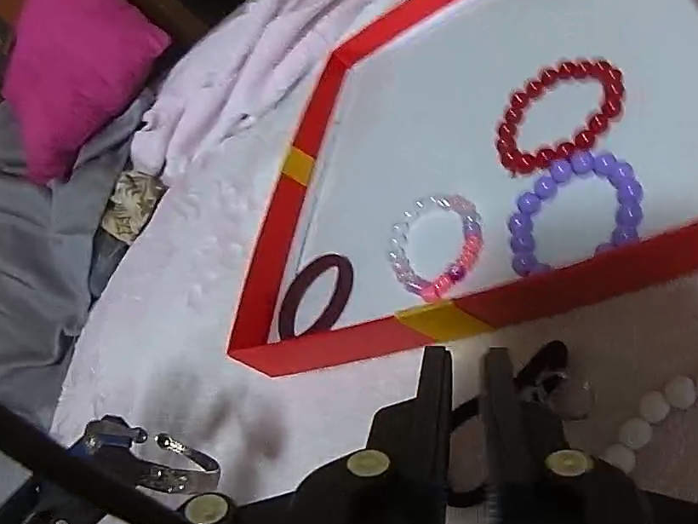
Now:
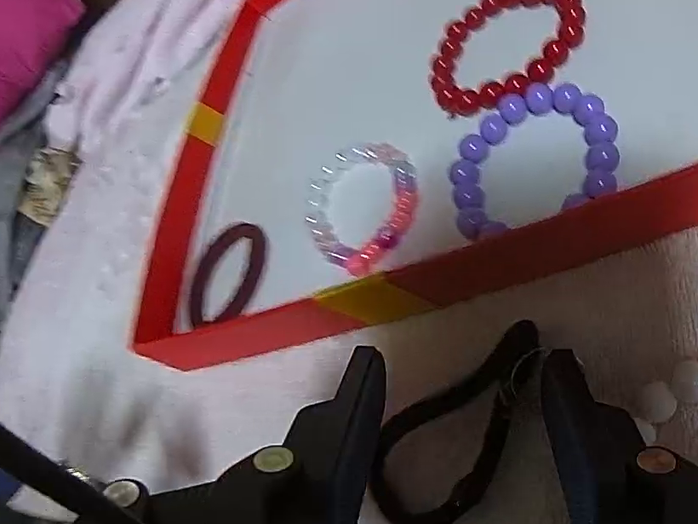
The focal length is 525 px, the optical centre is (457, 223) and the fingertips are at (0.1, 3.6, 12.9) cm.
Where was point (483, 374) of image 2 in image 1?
[516, 383]
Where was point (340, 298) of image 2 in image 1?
[416, 318]
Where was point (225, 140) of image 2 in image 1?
[315, 180]
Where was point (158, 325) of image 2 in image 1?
[253, 336]
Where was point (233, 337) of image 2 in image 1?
[318, 348]
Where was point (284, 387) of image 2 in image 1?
[362, 390]
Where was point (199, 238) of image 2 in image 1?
[291, 265]
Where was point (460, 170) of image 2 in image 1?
[516, 221]
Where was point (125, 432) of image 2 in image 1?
[208, 427]
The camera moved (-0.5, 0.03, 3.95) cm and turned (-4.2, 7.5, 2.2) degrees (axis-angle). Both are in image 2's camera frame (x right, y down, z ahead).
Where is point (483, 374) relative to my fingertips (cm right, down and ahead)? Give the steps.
Match in image 1: (516, 383)
Lens distortion: too large to triangulate
Estimated depth ≈ 13.6 cm
Right of the camera = (x − centre x) × depth / focal length = (483 − 457) × 13.6 / 525 = 0.7 cm
Down from the camera = (y − centre y) × depth / focal length = (374 − 223) × 13.6 / 525 = 3.9 cm
From the fingertips = (right, down, depth) − fingertips = (0.7, 3.9, 13.6) − (0.1, 3.6, 12.9) = (0.6, 0.3, 0.7) cm
Is that point where the fingertips would close? maybe
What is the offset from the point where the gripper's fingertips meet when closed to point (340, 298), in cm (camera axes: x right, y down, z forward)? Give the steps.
Match in image 1: (416, 318)
Lens distortion: small
With the camera's turn undone = (416, 318) rotated by (4.2, -7.5, -2.2) degrees = (350, 283)
Parallax in y = 283 − 298 = -15 px
Pixels from centre = 283 − 223 = 60 px
Depth = (focal length × move down − pixels from centre × move ahead) / parallax = (525 × 0.03 − 60 × 3.95) / (-15) = (15.75 − 237) / (-15) = -221.25 / (-15) = 14.8 cm
Right of the camera = (x − centre x) × depth / focal length = (340 − 457) × 14.8 / 525 = -3.3 cm
Down from the camera = (y − centre y) × depth / focal length = (298 − 223) × 14.8 / 525 = 2.1 cm
From the fingertips = (right, down, depth) − fingertips = (-3.3, 2.1, 14.8) − (0.1, 3.6, 12.9) = (-3.4, -1.5, 1.9) cm
Is that point where the fingertips would close? no
